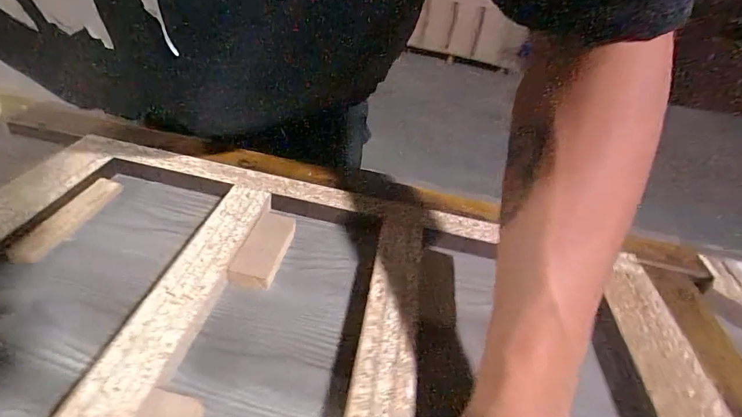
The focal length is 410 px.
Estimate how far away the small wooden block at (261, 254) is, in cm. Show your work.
Edges: (279, 214), (244, 286)
Real span: about 6.9 cm
Span in the image = sqrt((279 - 244)^2 + (286 - 214)^2) = 80 px
Distance = focal length * real span / span in the image = 410 * 6.9 / 80 = 35.4 cm
